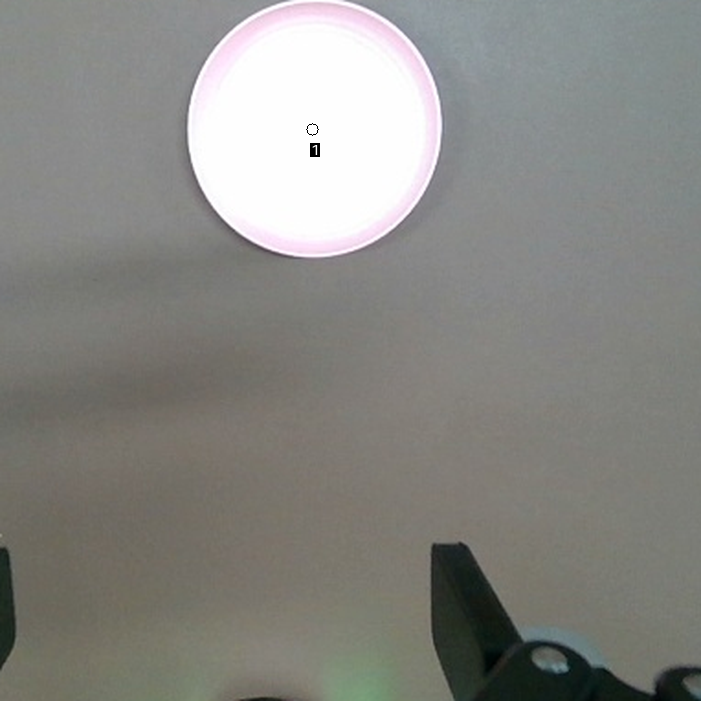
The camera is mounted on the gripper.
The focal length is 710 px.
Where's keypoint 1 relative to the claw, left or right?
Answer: right
